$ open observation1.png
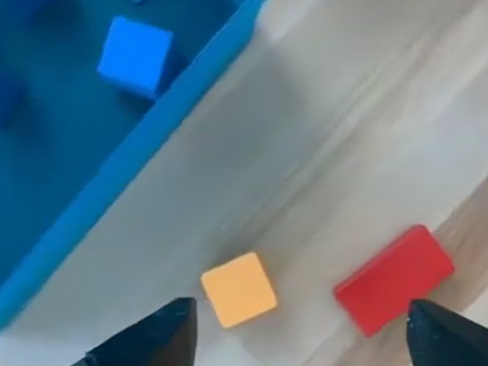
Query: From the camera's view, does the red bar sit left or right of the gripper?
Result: Right
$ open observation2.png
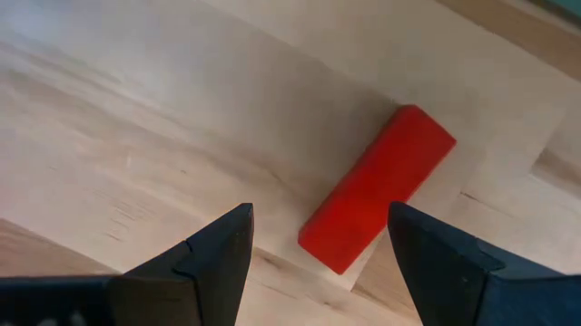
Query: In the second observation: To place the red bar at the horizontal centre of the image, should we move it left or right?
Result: Left
